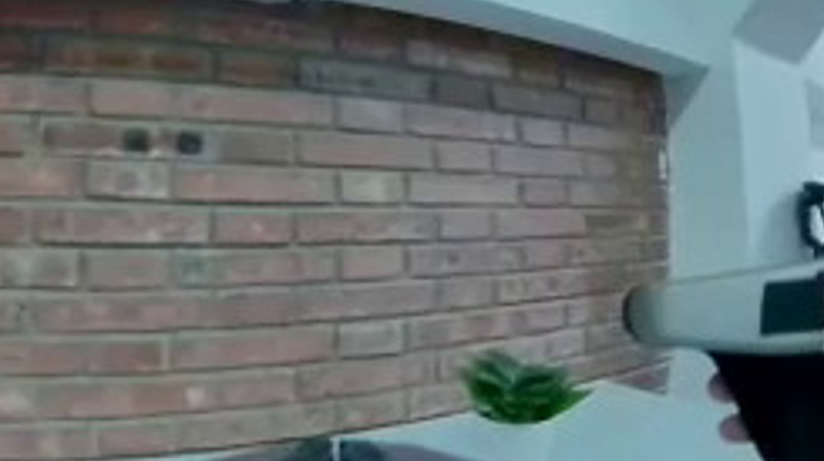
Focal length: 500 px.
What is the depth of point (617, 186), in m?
0.991
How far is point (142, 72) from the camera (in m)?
0.663
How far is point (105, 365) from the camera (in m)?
0.619
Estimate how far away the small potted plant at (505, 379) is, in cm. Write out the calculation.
Physical size ≈ 11.1 cm
Edges: (482, 356), (549, 423)
Apparent size = √((549 − 482)² + (423 − 356)²) = 95 px
Depth = focal length × physical size / apparent size = 500 × 11.1 / 95 = 58.4 cm
